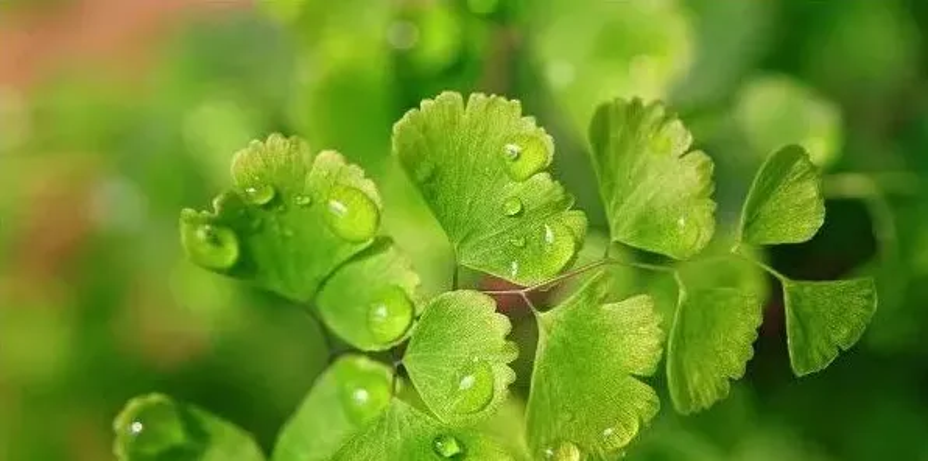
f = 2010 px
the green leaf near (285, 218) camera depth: 4.8 in
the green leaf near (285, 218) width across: 0.5 in
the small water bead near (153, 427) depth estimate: 4.9 in
